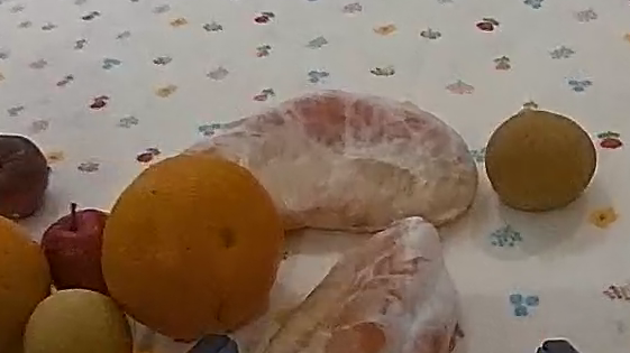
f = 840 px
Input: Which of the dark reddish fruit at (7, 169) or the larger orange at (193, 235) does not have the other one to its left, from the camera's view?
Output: The dark reddish fruit
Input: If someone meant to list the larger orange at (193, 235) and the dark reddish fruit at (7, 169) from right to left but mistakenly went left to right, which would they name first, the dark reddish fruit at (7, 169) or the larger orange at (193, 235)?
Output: The dark reddish fruit
